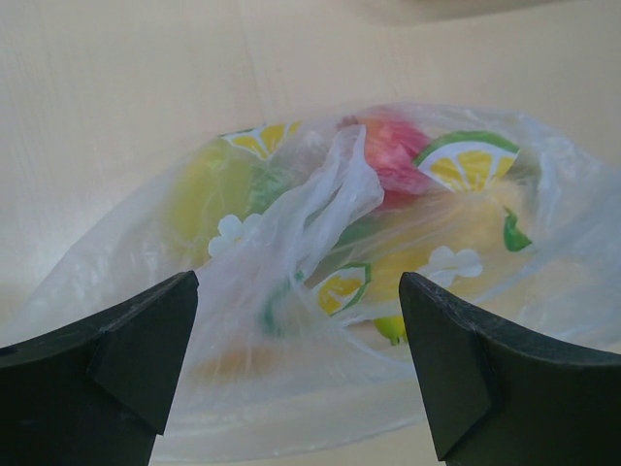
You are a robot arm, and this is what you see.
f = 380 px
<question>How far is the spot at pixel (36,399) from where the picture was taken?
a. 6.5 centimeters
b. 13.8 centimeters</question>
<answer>a</answer>
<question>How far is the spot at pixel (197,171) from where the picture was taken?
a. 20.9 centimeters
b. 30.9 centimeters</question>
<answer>b</answer>
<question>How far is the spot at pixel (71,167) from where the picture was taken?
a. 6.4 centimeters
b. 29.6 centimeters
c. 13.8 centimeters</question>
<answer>b</answer>
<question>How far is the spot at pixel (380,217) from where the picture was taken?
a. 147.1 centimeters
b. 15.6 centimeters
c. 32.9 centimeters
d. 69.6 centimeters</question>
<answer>c</answer>
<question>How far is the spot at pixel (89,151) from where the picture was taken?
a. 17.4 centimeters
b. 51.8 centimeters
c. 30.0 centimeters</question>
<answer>c</answer>
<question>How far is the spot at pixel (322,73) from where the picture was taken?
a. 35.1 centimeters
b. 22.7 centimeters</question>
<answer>a</answer>
